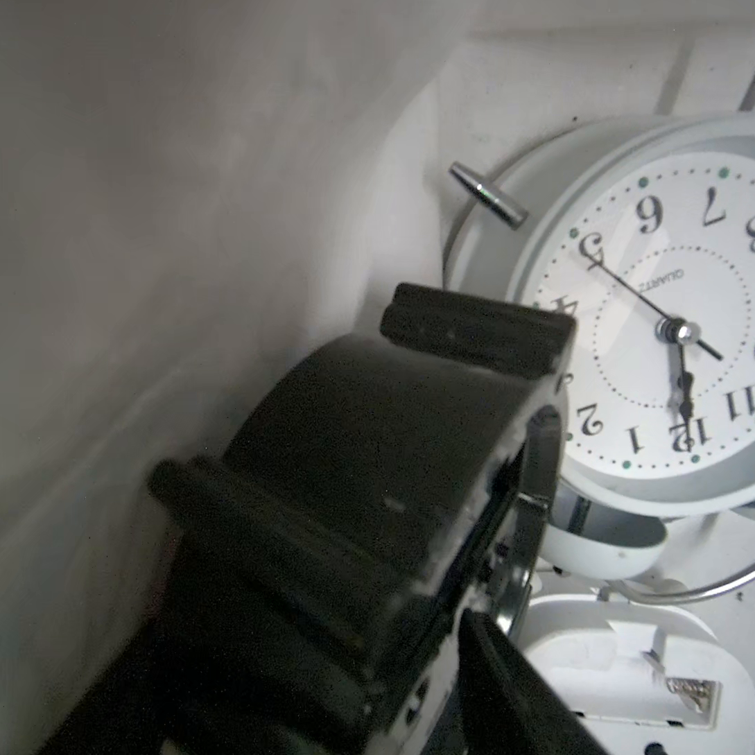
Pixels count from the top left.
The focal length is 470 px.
Estimate the left/right move needed to align the gripper with the white alarm clock at (695, 307). Use inches. Digits only. Count left as positive.
=> -5
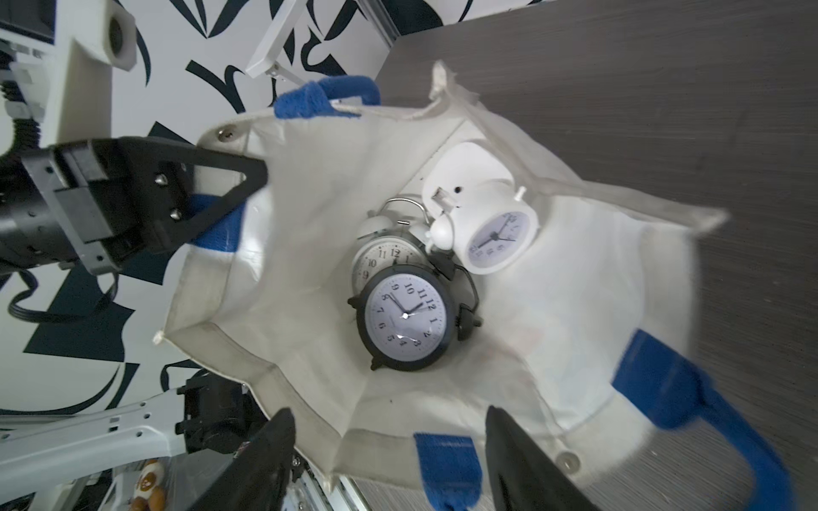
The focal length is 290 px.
Estimate the left/right move needed to align the gripper with the white alarm clock at (495, 232). Use inches. Digits only. Count left as positive.
=> -3
